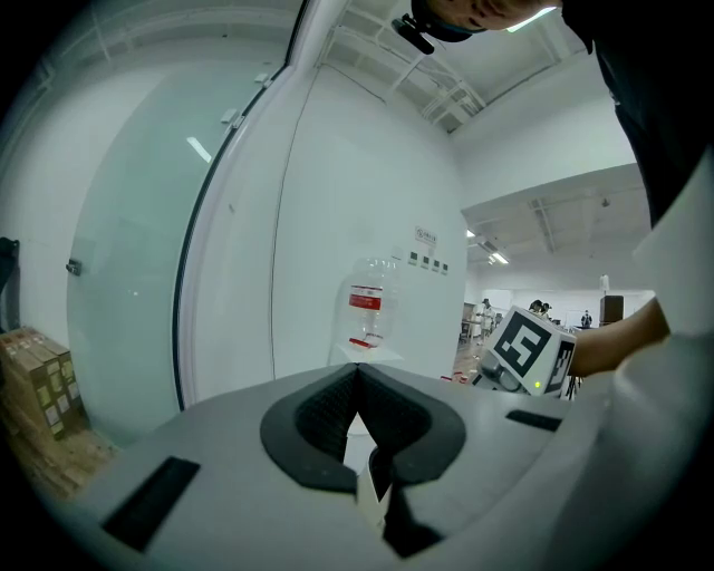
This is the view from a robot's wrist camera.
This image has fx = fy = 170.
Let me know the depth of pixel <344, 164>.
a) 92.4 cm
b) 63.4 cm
a
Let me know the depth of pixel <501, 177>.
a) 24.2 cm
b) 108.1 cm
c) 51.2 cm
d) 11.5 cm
b
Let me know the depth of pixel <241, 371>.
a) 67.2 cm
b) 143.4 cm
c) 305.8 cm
a
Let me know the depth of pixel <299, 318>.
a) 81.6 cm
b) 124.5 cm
a
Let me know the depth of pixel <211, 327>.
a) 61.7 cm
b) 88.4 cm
a
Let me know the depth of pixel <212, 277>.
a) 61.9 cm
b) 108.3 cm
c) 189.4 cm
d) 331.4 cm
a
